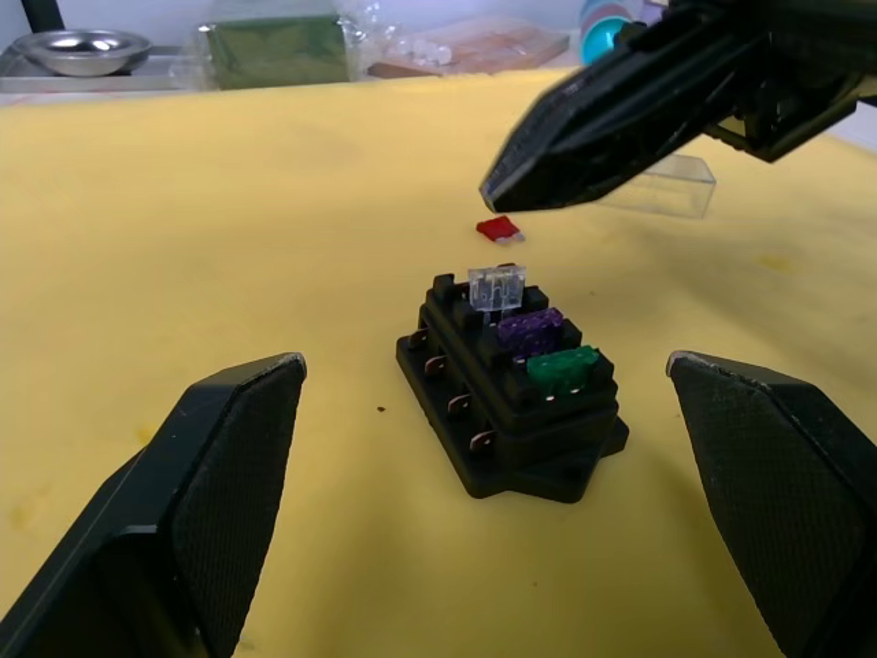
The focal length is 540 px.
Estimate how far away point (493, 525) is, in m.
0.14
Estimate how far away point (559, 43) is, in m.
0.65
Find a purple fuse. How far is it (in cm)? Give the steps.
Position in the image: (530, 329)
Opposite edges: (497, 341), (563, 327)
Span in pixels = sqrt((563 - 497)**2 + (341 - 327)**2) = 67 px
Real span ~ 1.9 cm
Distance from the camera = focal length * real span / span in pixels = 540 * 1.9 / 67 = 15.3 cm
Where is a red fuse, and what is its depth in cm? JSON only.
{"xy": [496, 230], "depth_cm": 26.4}
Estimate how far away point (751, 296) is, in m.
0.23
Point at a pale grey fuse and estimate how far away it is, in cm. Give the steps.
Position in the image: (496, 289)
Opposite edges: (469, 290), (524, 287)
Span in pixels = sqrt((524 - 469)**2 + (290 - 287)**2) = 55 px
Real span ~ 1.7 cm
Distance from the camera = focal length * real span / span in pixels = 540 * 1.7 / 55 = 16.7 cm
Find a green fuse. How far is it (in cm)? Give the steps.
Position in the image: (565, 365)
Opposite edges: (531, 379), (595, 365)
Span in pixels = sqrt((595 - 531)**2 + (379 - 365)**2) = 66 px
Real span ~ 1.8 cm
Distance from the camera = focal length * real span / span in pixels = 540 * 1.8 / 66 = 14.7 cm
